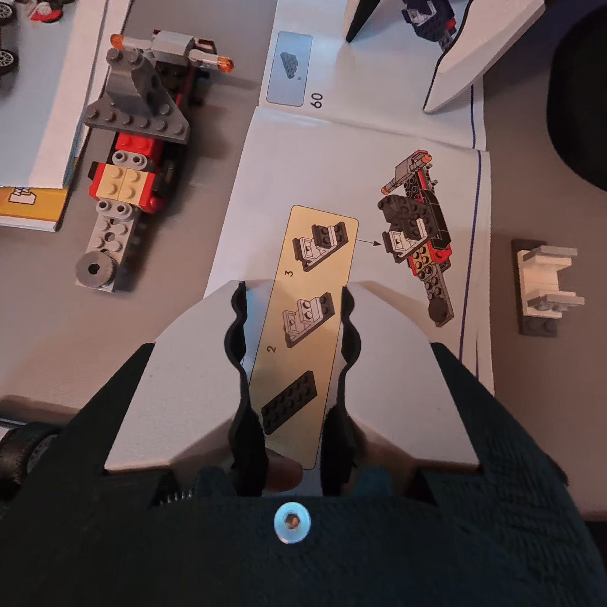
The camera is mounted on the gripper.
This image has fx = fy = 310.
the surface at (354, 215) range from camera: 15.8 cm
direct distance the surface at (354, 215)–the surface at (256, 555): 14.2 cm
range to the surface at (256, 555): 4.5 cm
how much farther the surface at (432, 337) is than the surface at (406, 567): 10.0 cm
the surface at (337, 476) depth: 12.6 cm
viewer distance to the surface at (539, 332): 14.7 cm
measured depth of the surface at (521, 12): 13.5 cm
line length the surface at (337, 476) to the surface at (406, 567): 8.8 cm
